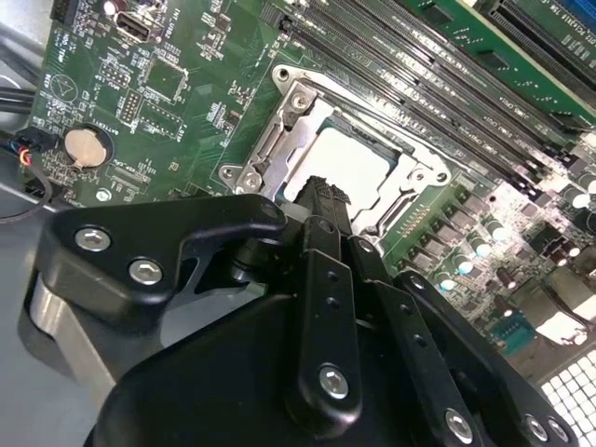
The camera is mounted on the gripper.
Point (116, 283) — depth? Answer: 6 cm from the camera.
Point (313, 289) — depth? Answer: 8 cm from the camera.
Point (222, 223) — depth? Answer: 9 cm from the camera.
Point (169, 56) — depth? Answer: 16 cm from the camera.
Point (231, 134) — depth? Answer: 18 cm from the camera.
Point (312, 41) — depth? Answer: 16 cm from the camera.
